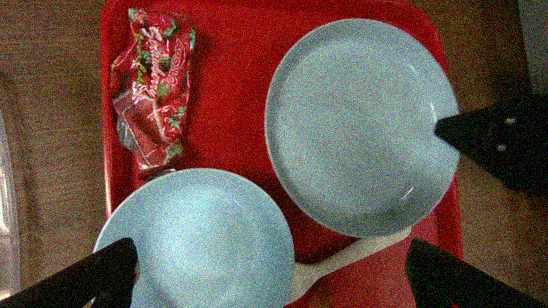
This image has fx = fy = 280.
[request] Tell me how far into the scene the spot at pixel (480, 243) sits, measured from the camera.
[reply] roughly 29.3cm
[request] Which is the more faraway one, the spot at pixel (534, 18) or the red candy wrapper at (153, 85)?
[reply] the spot at pixel (534, 18)
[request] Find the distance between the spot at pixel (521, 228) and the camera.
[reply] roughly 31.1cm
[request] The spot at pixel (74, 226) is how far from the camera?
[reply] roughly 19.2cm
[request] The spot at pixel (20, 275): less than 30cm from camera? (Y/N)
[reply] Y
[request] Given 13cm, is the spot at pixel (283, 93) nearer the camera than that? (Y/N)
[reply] N
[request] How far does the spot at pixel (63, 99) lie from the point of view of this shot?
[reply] roughly 19.5cm
